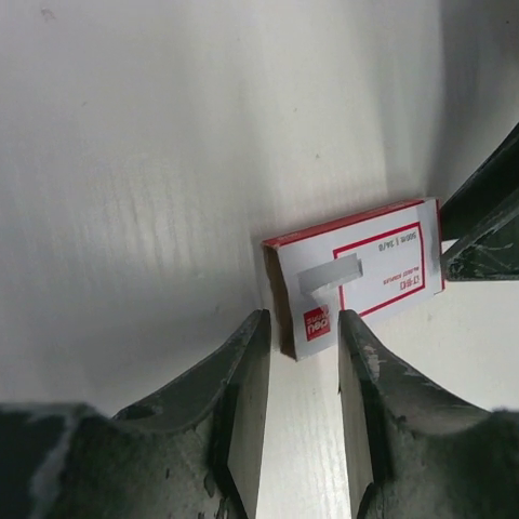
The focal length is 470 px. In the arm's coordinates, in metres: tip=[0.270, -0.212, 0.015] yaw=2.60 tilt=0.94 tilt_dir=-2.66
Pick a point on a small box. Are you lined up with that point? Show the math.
Small box: pixel (357, 264)
Where the gripper would land, going straight down: (303, 319)
Gap right in the picture ≈ 0.022 m
Gap up in the picture ≈ 0.016 m
Picture right, in the arm's axes = (cos(yaw), sin(yaw)) = (cos(2.60), sin(2.60)) = (-0.857, 0.516)
Picture up, in the arm's axes = (-sin(yaw), cos(yaw)) = (-0.516, -0.857)
Move = gap right × picture right + gap up × picture up = 0.022 × (-0.857, 0.516) + 0.016 × (-0.516, -0.857) = (-0.027, -0.002) m
Goal = tip + move = (0.270, -0.212) + (-0.027, -0.002) = (0.243, -0.214) m
Distance to move = √((-0.027)² + (-0.002)²) = 0.027 m
Lined up (within 0.02 m)? 0.027 ≥ 0.02, so no
